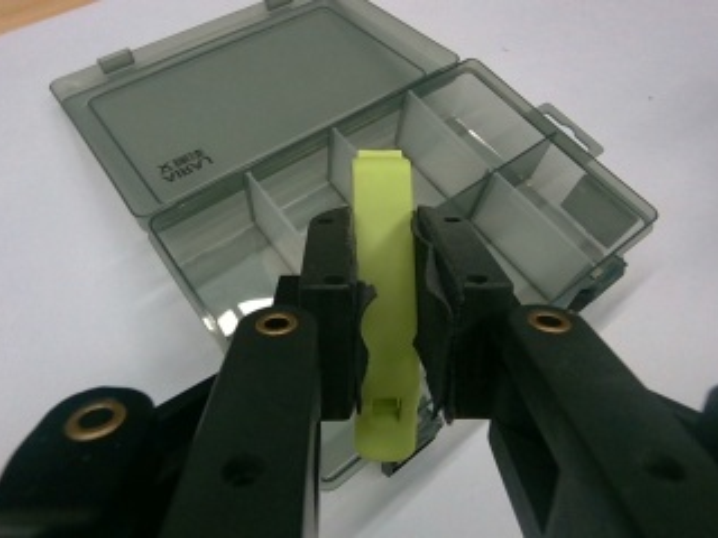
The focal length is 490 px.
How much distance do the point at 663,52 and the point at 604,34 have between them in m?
0.043

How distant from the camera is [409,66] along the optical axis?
11.58 inches

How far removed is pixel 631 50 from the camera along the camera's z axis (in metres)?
0.351

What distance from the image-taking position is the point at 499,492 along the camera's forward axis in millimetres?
202

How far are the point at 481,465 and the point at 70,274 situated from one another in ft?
0.682

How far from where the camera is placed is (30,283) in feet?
0.739

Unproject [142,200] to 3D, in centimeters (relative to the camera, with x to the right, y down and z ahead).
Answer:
(-10.4, -3.3, 23.1)

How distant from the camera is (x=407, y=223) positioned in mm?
95

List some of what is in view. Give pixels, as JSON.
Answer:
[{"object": "yellow-green clip", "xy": [382, 294]}]

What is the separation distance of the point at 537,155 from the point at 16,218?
268mm

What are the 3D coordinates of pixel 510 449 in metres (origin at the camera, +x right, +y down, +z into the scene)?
(0.024, 0.028, 0.076)

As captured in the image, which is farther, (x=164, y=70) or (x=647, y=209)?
(x=164, y=70)

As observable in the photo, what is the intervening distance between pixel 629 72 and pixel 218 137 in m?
0.281

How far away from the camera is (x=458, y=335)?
3.12 inches

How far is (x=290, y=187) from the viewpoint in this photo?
10.05 inches

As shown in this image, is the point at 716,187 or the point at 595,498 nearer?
the point at 595,498

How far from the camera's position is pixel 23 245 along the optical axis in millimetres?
234

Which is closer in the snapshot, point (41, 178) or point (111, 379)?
point (111, 379)
